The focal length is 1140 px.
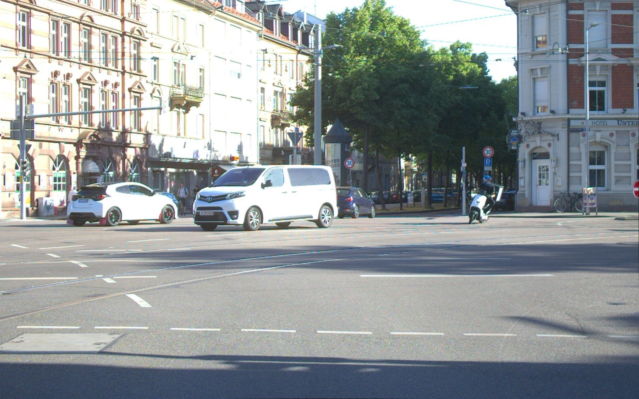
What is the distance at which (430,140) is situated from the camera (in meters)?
79.5

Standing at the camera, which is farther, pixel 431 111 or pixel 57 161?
pixel 431 111

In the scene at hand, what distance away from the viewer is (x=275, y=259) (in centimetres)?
1982

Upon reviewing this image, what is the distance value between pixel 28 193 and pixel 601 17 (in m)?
31.4

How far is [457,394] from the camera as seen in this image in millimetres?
8027

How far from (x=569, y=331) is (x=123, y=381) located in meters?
4.97

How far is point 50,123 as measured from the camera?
6330cm

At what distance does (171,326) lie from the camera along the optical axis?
11.1 m

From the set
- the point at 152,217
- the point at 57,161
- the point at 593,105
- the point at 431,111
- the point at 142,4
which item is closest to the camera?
the point at 152,217

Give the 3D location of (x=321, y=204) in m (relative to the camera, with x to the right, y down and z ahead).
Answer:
(0.12, 0.28, 33.79)

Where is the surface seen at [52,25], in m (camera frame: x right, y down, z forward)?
(-14.77, -9.39, 63.47)

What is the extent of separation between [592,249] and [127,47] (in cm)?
5393

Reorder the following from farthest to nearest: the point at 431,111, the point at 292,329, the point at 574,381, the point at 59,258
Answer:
the point at 431,111 → the point at 59,258 → the point at 292,329 → the point at 574,381

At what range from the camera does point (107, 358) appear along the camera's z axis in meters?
8.99

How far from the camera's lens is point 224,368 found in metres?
8.78

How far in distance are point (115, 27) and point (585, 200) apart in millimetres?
31188

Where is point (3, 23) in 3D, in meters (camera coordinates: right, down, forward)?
(-16.21, -8.81, 58.83)

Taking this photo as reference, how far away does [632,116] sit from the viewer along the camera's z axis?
57.3 metres

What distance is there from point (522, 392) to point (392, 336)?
9.09ft

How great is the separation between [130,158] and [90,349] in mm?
64519

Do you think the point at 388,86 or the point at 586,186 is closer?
the point at 586,186

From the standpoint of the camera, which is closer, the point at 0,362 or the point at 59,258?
the point at 0,362

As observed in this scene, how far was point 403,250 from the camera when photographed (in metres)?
22.9
